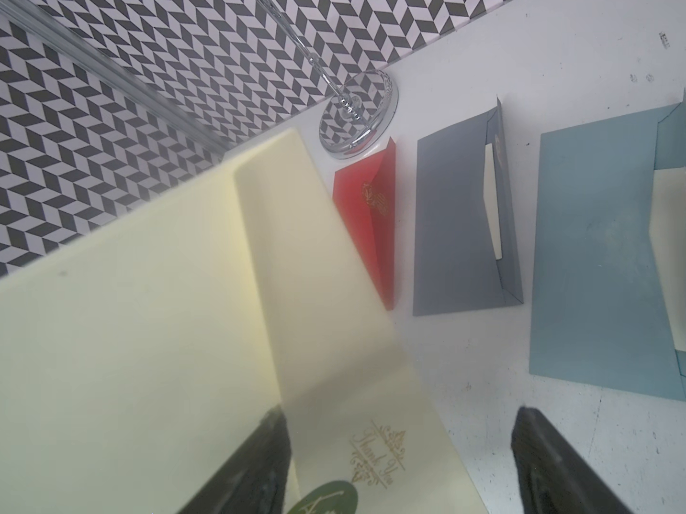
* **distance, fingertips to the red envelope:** 33.9 cm
